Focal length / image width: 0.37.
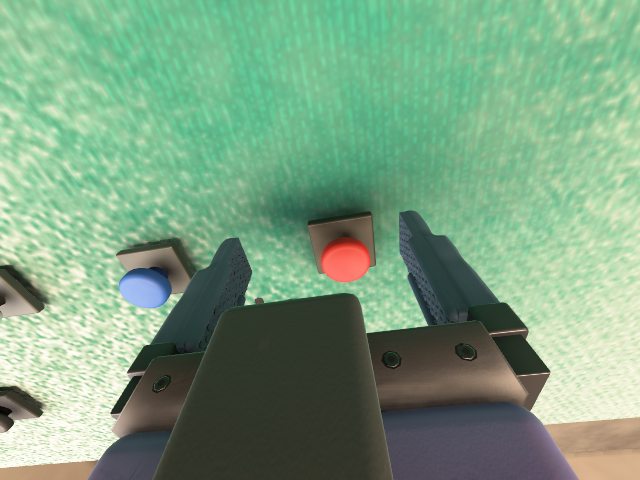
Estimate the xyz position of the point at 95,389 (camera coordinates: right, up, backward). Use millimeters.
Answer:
(-300, -200, -344)

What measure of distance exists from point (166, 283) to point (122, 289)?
0.03 metres

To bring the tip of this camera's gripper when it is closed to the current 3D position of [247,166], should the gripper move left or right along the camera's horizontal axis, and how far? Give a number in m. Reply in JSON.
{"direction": "left", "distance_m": 0.052}

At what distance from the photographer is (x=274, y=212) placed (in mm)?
205

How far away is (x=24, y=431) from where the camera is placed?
0.41m

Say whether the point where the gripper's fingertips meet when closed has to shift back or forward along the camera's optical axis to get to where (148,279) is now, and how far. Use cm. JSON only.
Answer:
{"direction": "forward", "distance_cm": 3.6}

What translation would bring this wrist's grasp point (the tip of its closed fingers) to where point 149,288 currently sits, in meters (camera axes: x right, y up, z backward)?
(-0.131, -0.034, -0.039)

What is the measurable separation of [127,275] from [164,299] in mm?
31

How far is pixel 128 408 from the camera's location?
0.07 meters

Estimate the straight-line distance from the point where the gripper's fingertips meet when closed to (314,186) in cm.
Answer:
5.6

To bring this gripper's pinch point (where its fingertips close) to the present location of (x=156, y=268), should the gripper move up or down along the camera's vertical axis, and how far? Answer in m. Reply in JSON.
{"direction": "down", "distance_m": 0.021}

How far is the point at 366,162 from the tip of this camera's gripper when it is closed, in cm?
7.1

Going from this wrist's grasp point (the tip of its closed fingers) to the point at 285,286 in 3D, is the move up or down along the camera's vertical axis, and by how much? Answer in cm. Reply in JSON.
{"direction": "down", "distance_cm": 4.2}

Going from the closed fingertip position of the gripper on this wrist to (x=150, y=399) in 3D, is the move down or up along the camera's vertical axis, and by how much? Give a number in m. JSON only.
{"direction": "down", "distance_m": 0.038}

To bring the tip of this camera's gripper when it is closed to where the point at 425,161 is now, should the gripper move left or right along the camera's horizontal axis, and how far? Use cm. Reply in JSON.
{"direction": "right", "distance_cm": 7.5}

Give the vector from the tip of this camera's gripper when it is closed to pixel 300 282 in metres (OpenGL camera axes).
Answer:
(-0.019, -0.038, -0.086)

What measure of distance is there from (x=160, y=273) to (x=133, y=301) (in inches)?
1.09

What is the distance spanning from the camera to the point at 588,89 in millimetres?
160

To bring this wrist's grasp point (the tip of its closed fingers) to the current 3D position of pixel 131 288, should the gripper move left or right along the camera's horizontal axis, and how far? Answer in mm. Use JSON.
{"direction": "left", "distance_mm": 144}

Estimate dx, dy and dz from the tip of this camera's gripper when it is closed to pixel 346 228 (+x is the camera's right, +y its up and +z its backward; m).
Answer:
(0.020, 0.011, -0.039)
